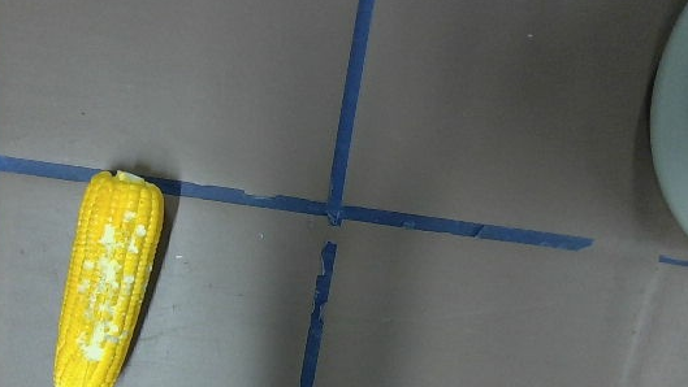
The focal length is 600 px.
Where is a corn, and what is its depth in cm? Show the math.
Pixel: (121, 213)
Edges: (64, 295), (138, 312)
Apparent size = √((138 − 64)² + (312 − 295)²) = 76 px
Real size ≈ 4.6 cm
Distance from the camera = focal length × real size ÷ apparent size = 600 × 4.6 ÷ 76 = 36.3 cm
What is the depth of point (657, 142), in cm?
38.5
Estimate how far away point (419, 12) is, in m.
0.383
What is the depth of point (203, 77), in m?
0.388
